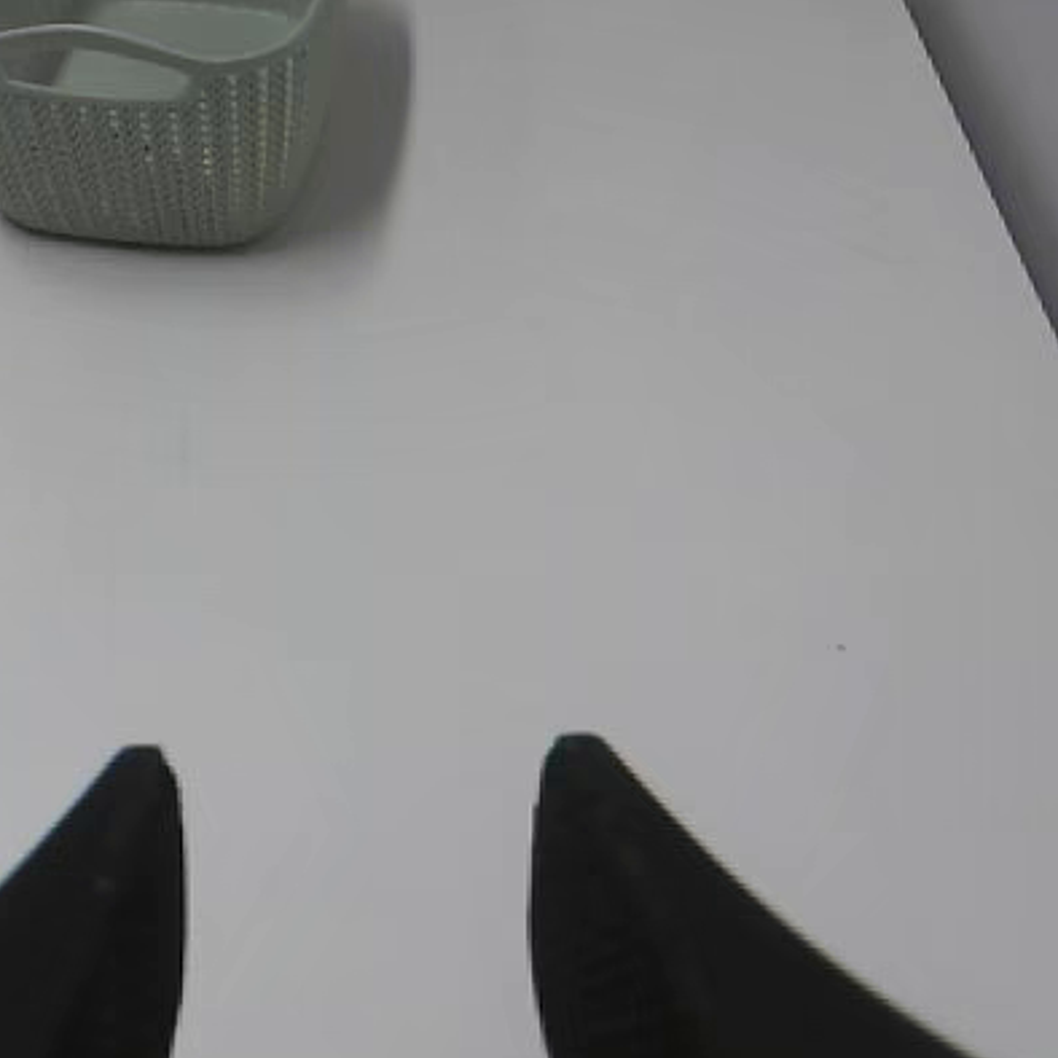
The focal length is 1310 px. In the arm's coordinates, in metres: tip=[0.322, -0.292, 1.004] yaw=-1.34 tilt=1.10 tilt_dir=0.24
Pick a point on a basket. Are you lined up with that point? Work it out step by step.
Basket: pixel (119, 106)
Where the gripper would land if lowered straight down: below the image
Error right in the image ~ -0.077 m
Error up in the image ~ 0.349 m
Image right, in the arm's axes = (cos(yaw), sin(yaw)) = (cos(-1.34), sin(-1.34)) = (0.229, -0.973)
Image up, in the arm's axes = (-sin(yaw), cos(yaw)) = (0.973, 0.229)
Move = error right * image right + error up * image up = -0.077 * (0.229, -0.973) + 0.349 * (0.973, 0.229) = (0.322, 0.155) m
Target = tip + move = (0.322, -0.292) + (0.322, 0.155) = (0.644, -0.137) m
Distance to move = sqrt(0.322**2 + 0.155**2) = 0.357 m
Lined up (within 0.02 m)? 0.357 >= 0.02, so no
